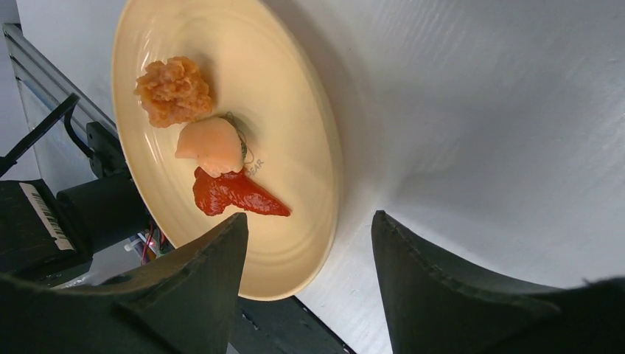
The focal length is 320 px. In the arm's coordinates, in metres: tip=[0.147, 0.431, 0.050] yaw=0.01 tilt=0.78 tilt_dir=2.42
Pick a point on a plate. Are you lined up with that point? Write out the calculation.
Plate: at (228, 33)
Where the gripper would land if it went straight down: (332, 202)
Error right in the picture ≈ -0.071 m
Error up in the picture ≈ 0.081 m
Picture right, in the arm's axes = (cos(yaw), sin(yaw)) = (cos(0.01), sin(0.01)) = (1.000, 0.010)
Picture up, in the arm's axes = (-sin(yaw), cos(yaw)) = (-0.010, 1.000)
Move = error right × picture right + error up × picture up = -0.071 × (1.000, 0.010) + 0.081 × (-0.010, 1.000) = (-0.072, 0.080) m
Target = tip + move = (0.147, 0.431) + (-0.072, 0.080) = (0.075, 0.511) m
Distance to move = √((-0.072)² + 0.080²) = 0.108 m
Lined up (within 0.02 m)? 0.108 ≥ 0.02, so no
